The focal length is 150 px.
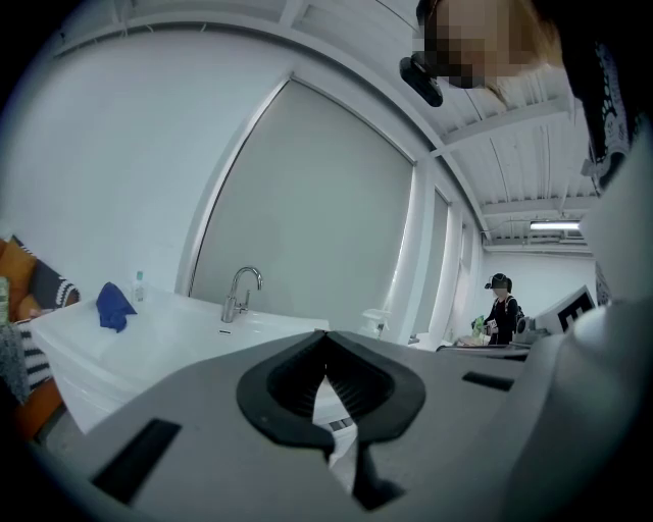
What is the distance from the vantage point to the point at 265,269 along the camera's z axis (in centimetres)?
87.3

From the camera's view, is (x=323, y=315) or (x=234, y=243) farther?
(x=323, y=315)

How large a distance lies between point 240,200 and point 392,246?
4.258 ft

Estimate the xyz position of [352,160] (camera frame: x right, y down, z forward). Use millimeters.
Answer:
(225, -818, 1137)

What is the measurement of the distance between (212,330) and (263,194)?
75.9 centimetres

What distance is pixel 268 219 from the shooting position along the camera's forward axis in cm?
86.9

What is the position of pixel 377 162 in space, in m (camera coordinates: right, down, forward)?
(0.486, -0.912, 1.271)

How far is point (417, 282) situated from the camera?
1355 mm

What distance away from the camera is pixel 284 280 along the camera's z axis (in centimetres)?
92.9

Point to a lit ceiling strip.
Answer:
[556,224]

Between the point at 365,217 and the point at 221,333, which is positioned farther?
the point at 365,217

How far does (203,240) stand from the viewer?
0.703 metres

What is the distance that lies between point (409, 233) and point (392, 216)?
0.279 metres

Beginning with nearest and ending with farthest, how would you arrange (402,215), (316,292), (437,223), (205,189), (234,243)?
1. (205,189)
2. (234,243)
3. (316,292)
4. (402,215)
5. (437,223)

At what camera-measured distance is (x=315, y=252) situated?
102.2 centimetres

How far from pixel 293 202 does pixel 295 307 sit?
67.5 centimetres

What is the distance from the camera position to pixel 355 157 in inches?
45.37

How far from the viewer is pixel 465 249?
2.407 meters
